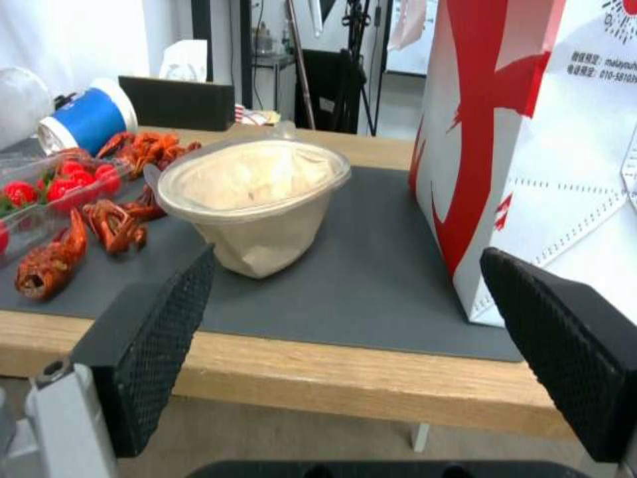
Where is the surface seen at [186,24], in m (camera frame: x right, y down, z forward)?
(-0.387, -0.467, 0.931)

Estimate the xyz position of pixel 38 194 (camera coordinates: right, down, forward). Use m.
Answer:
(-0.314, -0.038, 0.358)

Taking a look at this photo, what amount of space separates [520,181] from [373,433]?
1.024m

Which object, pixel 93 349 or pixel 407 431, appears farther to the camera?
pixel 407 431

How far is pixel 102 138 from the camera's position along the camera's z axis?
1.696ft

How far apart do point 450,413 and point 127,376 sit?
0.701 ft

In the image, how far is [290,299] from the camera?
0.285m

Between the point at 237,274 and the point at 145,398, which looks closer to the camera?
the point at 145,398

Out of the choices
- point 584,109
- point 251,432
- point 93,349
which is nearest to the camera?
point 93,349

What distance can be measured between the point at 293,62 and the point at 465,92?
7.612 ft

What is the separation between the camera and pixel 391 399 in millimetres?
222

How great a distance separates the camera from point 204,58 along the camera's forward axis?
741mm

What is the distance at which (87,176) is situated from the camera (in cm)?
39.3

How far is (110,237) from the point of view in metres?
0.310

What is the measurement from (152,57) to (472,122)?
0.813m

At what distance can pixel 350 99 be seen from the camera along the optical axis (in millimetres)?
2212

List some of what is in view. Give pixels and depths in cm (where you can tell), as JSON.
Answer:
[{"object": "beige bowl", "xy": [255, 200]}, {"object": "tipped blue-and-white paper cup", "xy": [90, 120], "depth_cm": 50.2}, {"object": "takeout bag", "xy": [531, 146], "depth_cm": 21.8}]

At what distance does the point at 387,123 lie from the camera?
107.64 inches
